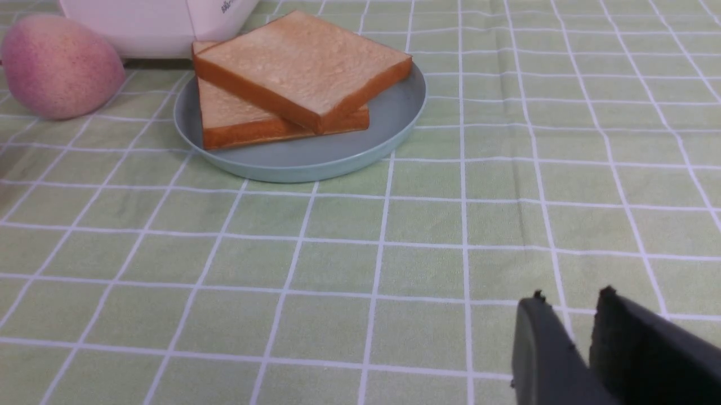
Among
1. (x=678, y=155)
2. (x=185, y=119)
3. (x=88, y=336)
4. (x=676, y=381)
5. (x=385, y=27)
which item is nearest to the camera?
(x=676, y=381)

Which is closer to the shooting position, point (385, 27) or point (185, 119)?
point (185, 119)

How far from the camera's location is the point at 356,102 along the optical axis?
358mm

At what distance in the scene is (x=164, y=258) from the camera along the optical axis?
11.61 inches

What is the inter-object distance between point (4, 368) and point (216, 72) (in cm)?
22.0

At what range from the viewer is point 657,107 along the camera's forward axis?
380 mm

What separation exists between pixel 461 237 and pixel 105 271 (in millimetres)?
203

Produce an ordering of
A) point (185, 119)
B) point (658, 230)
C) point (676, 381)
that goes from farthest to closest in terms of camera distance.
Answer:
1. point (185, 119)
2. point (658, 230)
3. point (676, 381)

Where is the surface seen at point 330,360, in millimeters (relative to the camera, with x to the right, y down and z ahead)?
(-19, 70, 241)

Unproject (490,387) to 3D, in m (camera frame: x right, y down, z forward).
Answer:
(0.053, 0.078, 0.227)

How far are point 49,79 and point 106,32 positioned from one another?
7.4cm

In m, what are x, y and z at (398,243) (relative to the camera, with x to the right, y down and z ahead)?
(0.016, 0.018, 0.294)

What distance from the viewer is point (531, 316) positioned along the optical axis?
9.9 cm

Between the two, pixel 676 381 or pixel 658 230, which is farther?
pixel 658 230

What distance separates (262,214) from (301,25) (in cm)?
18.0

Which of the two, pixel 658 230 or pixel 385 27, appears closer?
pixel 658 230

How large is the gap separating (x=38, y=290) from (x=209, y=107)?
0.15 m

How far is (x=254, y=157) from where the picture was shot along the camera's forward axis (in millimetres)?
357

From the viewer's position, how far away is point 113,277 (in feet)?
0.94

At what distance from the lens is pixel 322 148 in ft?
1.18

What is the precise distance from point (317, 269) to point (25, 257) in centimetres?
17.5

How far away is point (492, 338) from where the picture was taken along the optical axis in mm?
244

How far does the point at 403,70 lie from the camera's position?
0.40 m
